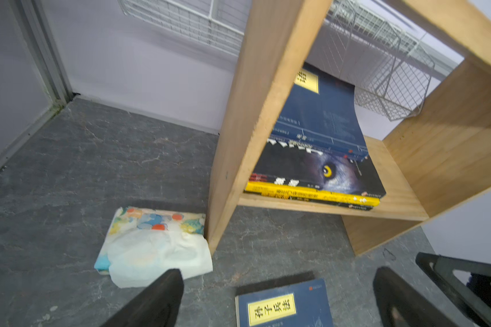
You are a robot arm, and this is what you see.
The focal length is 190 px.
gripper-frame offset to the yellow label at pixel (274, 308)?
right 2 mm, down 283 mm, forward 151 mm
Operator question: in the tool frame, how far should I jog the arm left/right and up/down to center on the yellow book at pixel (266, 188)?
left 7 mm, down 32 mm
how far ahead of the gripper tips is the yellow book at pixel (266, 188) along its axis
133 mm
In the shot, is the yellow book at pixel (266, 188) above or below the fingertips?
above
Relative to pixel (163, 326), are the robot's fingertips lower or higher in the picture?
higher
